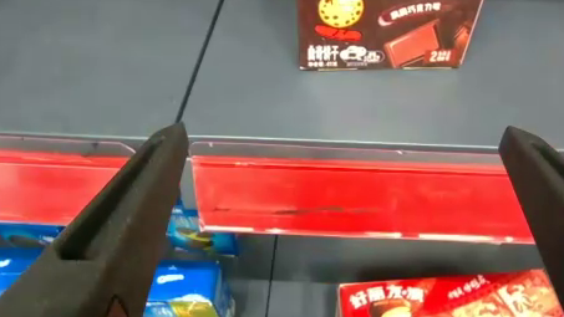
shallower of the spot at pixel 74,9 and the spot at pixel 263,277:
spot at pixel 74,9
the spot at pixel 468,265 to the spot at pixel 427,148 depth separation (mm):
368
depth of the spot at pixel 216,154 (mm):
210
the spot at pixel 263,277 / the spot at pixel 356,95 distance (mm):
442
